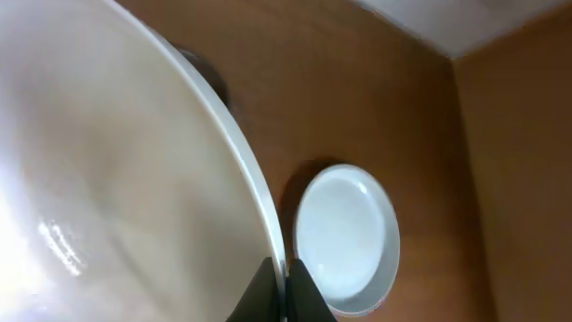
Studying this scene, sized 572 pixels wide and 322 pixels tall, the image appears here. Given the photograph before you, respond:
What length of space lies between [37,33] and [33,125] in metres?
0.040

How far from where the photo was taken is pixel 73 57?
10.3 cm

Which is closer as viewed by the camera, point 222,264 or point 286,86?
point 222,264

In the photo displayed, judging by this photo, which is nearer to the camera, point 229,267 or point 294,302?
point 294,302

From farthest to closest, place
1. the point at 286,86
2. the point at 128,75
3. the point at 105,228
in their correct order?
the point at 286,86, the point at 105,228, the point at 128,75

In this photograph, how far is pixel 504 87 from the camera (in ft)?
2.117

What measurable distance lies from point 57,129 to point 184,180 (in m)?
0.062

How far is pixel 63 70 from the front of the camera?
4.22 inches

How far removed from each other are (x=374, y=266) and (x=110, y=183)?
0.393 metres

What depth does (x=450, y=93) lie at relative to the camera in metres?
0.705

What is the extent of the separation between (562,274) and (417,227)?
0.955ft

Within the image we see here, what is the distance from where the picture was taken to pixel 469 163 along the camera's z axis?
2.224ft

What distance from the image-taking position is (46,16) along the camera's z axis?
98 mm

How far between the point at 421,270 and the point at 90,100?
52.2 centimetres

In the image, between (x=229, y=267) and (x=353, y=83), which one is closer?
(x=229, y=267)

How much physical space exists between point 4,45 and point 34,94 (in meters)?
0.019

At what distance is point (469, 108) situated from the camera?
2.282 ft

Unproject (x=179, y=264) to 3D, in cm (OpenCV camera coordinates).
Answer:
(-4.4, 4.3, 12.3)

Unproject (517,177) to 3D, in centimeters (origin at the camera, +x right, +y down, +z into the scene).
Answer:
(46.7, 3.3, 60.9)

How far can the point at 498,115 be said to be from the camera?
64.8 centimetres

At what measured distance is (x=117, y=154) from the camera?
0.379 feet

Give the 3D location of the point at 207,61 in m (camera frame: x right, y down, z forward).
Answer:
(-0.091, -0.116, 0.351)

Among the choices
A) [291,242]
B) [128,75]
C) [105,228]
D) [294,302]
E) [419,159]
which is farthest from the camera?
[419,159]
